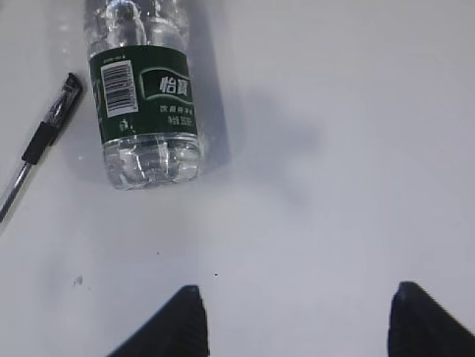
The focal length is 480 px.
Query: Say how far the tool tip is from the bottle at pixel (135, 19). In centimetres, please. Round it. Just the number.
Result: 24
Query: From the wrist camera view, how far is the pen from the fingertips? In centimetres, please. Round it. Just the number.
Result: 29
